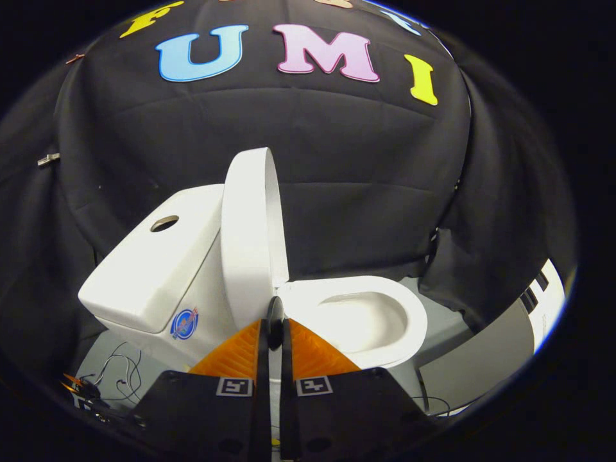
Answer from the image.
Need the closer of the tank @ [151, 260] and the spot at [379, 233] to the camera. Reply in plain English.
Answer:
Comparing the tank @ [151, 260] and the spot at [379, 233], the smaller distance from the camera belongs to the tank @ [151, 260].
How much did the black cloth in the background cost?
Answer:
Can't tell from the photo.
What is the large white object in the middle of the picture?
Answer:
It is a toilet with its lid raised.
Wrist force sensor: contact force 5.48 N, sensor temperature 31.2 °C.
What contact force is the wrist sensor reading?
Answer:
The wrist sensor is reading a contact force of 5.48 N.
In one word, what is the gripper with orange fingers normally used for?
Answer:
Grasping
